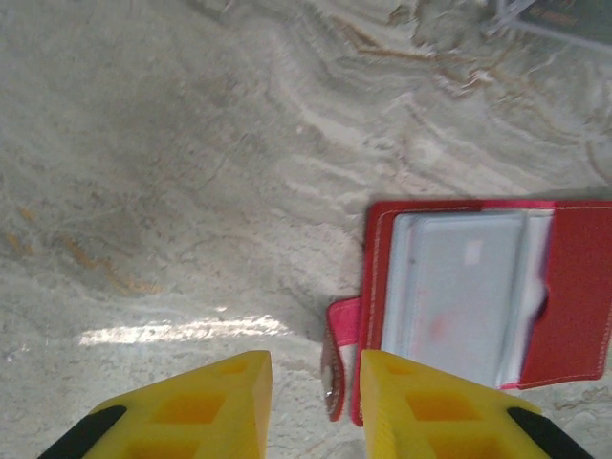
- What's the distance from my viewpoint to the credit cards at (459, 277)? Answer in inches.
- Its depth is about 6.4in.
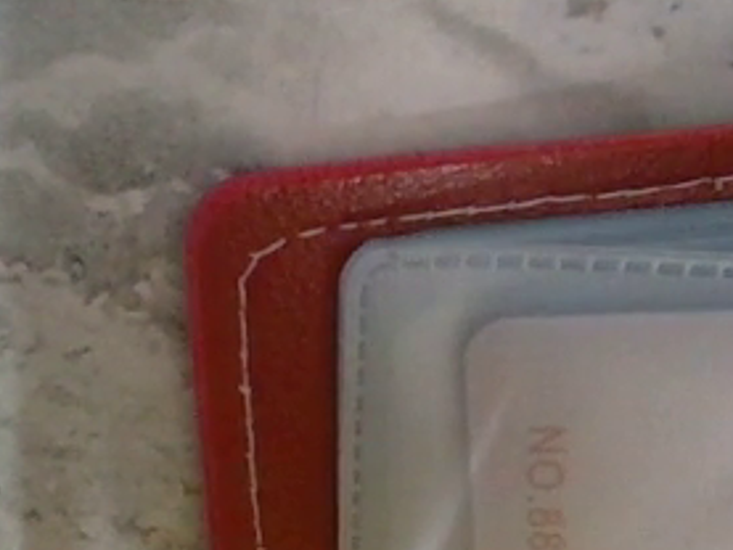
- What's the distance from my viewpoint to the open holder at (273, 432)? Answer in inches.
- Its depth is about 3.0in.
